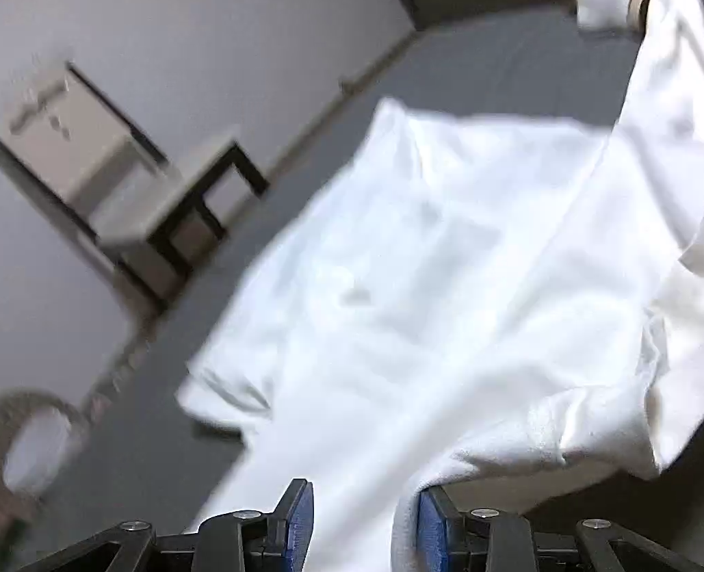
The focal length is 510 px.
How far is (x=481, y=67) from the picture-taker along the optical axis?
582 millimetres

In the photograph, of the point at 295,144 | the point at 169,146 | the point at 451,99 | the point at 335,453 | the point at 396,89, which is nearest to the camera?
the point at 335,453

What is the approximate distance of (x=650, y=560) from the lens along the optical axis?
0.069m

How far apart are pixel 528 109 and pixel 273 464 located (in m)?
0.390

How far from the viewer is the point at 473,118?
0.487 metres

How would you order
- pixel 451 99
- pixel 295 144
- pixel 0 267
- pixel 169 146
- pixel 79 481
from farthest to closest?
pixel 295 144
pixel 169 146
pixel 0 267
pixel 451 99
pixel 79 481

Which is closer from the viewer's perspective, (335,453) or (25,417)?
(335,453)

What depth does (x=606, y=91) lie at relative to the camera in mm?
422

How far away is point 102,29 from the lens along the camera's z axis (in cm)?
135.4

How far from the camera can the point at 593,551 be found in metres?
0.073

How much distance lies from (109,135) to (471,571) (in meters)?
1.559

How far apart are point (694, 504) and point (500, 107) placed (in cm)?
41.9

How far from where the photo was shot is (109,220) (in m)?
1.401

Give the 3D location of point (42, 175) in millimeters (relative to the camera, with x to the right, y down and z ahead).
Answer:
(-868, -346, 1235)

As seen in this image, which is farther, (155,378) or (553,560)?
(155,378)

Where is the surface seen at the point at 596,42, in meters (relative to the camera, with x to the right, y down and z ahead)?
(0.284, -0.304, 0.510)

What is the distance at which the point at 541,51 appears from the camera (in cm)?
55.4

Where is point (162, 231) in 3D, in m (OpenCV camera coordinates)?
(-0.432, -0.135, 1.114)

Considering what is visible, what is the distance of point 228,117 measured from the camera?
1676mm

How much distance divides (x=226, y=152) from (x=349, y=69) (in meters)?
0.999

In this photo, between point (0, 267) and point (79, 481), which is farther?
point (0, 267)

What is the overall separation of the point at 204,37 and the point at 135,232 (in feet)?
2.851

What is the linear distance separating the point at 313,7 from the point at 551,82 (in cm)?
169.3
